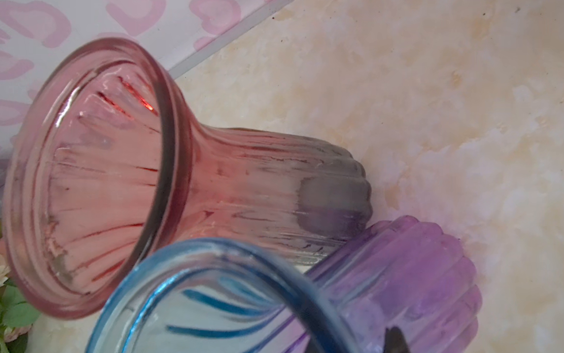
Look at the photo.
- closest to lens, pixel (65, 265) or pixel (523, 272): Pixel (65, 265)
- pixel (517, 124) or pixel (395, 93) nearer camera: Pixel (517, 124)
- pixel (523, 191) range from camera: 0.22m
- pixel (300, 30) or pixel (167, 93) farther away: Pixel (300, 30)
- pixel (300, 30) distance from pixel (65, 265): 0.30m
- estimated 3D distance, pixel (523, 191) to pixel (167, 93): 0.25m
- pixel (523, 272) ↔ pixel (517, 124) distance: 0.11m
